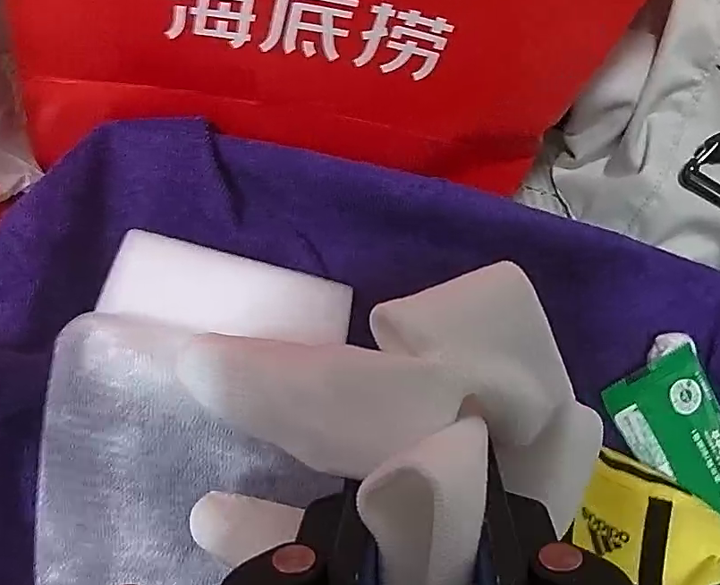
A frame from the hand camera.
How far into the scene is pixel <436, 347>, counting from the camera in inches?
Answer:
4 in
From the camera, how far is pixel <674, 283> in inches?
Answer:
10 in
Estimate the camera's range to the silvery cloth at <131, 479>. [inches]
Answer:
5 in
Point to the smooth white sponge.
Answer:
<229, 292>
